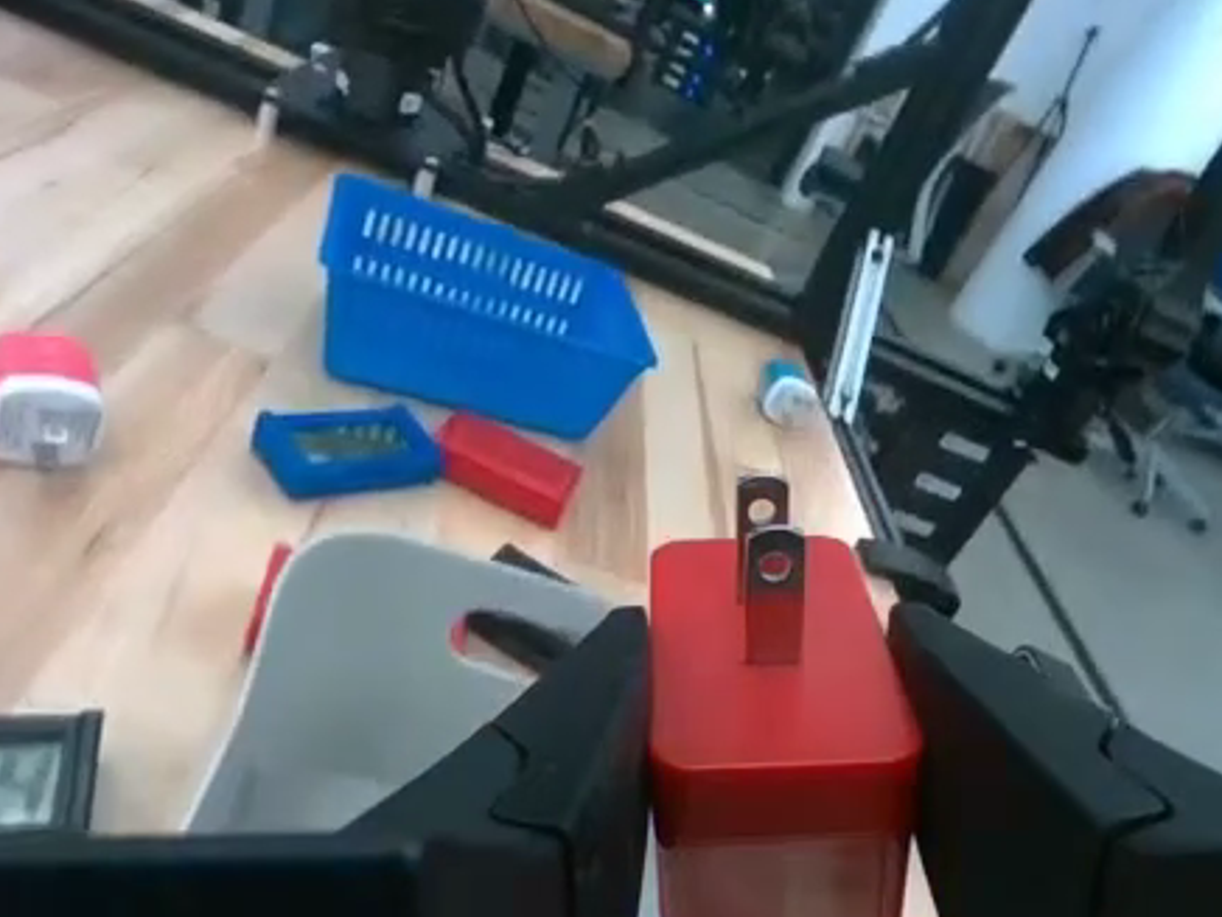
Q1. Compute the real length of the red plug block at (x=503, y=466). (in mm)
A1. ~60 mm

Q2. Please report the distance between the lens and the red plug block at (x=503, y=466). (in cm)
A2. ~38.2 cm

